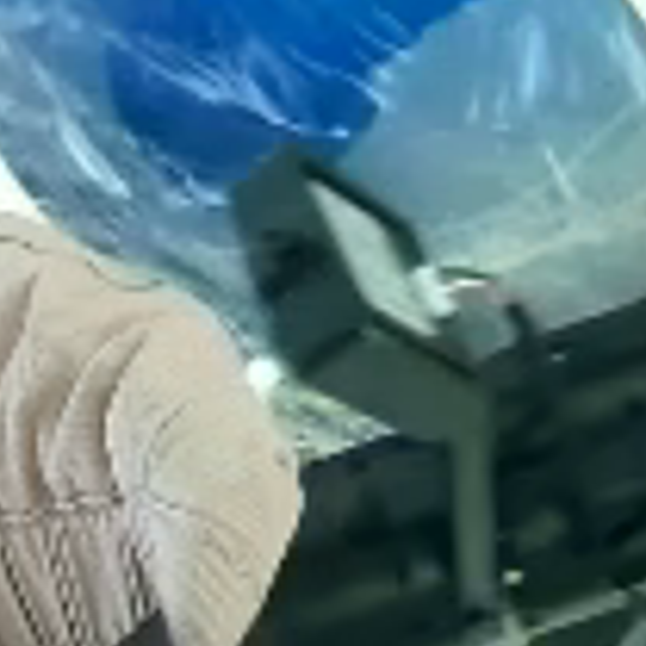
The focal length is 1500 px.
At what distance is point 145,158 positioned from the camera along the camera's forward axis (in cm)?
67.0

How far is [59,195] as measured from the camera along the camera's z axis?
2.058ft

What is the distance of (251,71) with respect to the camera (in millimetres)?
745

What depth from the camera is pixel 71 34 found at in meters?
0.683

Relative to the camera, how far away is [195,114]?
27.73 inches

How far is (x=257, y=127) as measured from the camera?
2.376ft

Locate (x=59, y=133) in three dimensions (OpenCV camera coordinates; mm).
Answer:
(-114, -83, 646)

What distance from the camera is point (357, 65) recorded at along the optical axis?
2.616 ft

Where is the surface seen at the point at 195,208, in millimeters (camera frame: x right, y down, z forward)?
(-57, -52, 671)

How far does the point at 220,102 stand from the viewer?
72.0cm

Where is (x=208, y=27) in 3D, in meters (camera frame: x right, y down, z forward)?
(-0.057, -0.145, 0.741)

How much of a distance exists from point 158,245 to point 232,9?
0.170 meters

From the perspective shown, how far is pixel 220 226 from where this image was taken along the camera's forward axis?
26.53 inches
